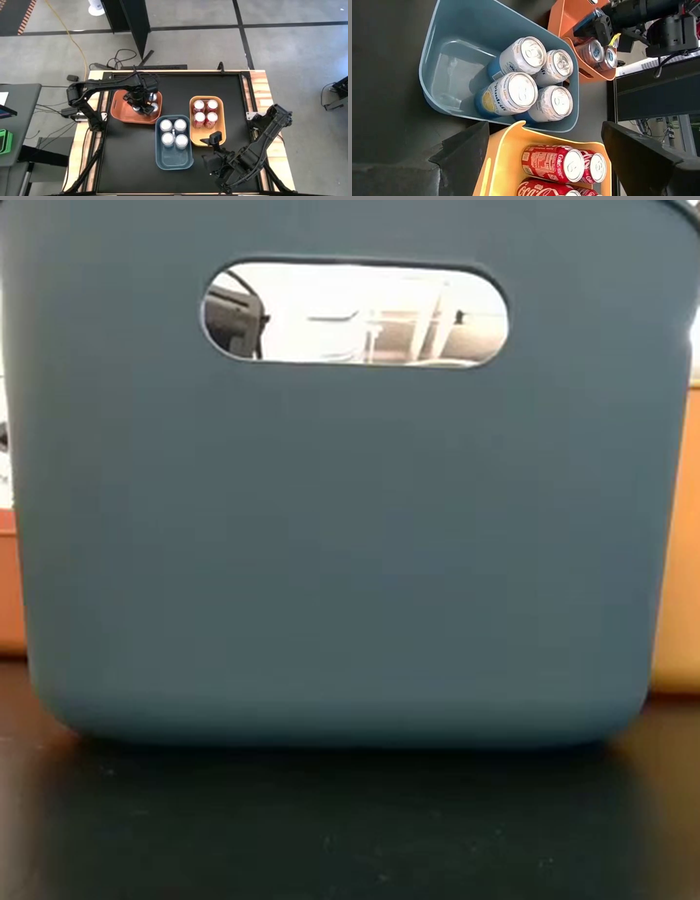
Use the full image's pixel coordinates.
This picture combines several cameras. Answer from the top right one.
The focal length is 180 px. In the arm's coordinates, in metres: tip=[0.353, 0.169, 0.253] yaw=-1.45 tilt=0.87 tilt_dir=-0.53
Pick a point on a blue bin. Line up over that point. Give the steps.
Blue bin: pixel (442, 49)
Going straight down, the gripper lands at: (450, 143)
Error right in the picture ≈ -0.039 m
Error up in the picture ≈ 0.166 m
Picture right, in the arm's axes = (cos(yaw), sin(yaw)) = (cos(-1.45), sin(-1.45)) = (0.121, -0.993)
Picture up, in the arm's axes = (-sin(yaw), cos(yaw)) = (0.993, 0.121)
Move = error right * picture right + error up * picture up = -0.039 * (0.121, -0.993) + 0.166 * (0.993, 0.121) = (0.160, 0.059) m
Goal = tip + move = (0.353, 0.169) + (0.160, 0.059) = (0.513, 0.228) m
Distance to move = sqrt(0.160^2 + 0.059^2) = 0.171 m
Lined up before the move (within 0.02 m)? 0.171 >= 0.02, so no
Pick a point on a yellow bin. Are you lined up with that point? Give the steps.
Yellow bin: pixel (494, 163)
Going straight down, the gripper lands at: (450, 143)
Error right in the picture ≈ 0.032 m
Error up in the picture ≈ -0.027 m
Picture right, in the arm's axes = (cos(yaw), sin(yaw)) = (cos(-1.45), sin(-1.45)) = (0.121, -0.993)
Picture up, in the arm's axes = (-sin(yaw), cos(yaw)) = (0.993, 0.121)
Move = error right * picture right + error up * picture up = 0.032 * (0.121, -0.993) + (-0.027) * (0.993, 0.121) = (-0.023, -0.035) m
Goal = tip + move = (0.353, 0.169) + (-0.023, -0.035) = (0.330, 0.134) m
Distance to move = sqrt((-0.023)^2 + (-0.035)^2) = 0.042 m
Lined up (within 0.02 m)? 0.042 >= 0.02, so no
